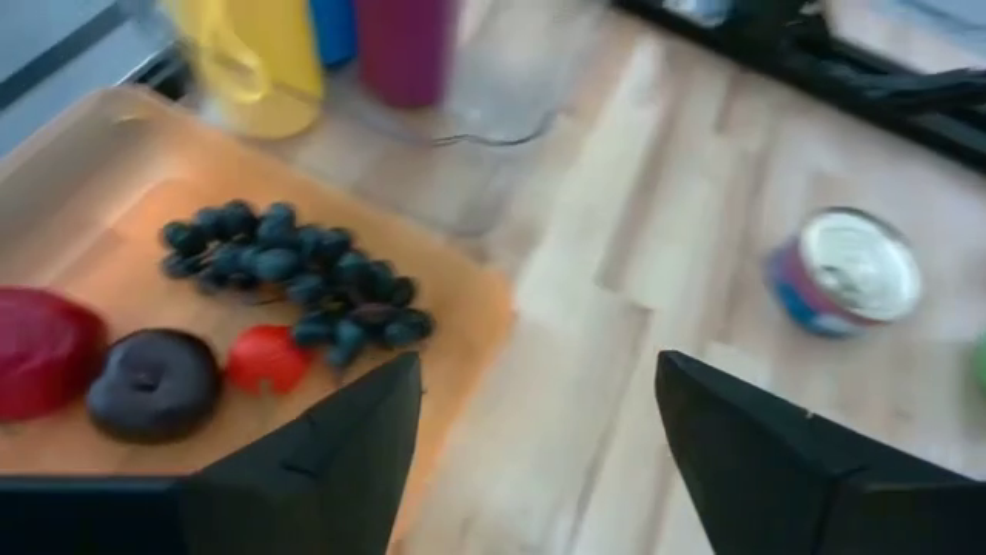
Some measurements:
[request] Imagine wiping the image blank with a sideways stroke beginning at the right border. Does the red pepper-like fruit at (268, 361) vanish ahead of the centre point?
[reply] no
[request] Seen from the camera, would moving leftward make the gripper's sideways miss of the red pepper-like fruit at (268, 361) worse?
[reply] no
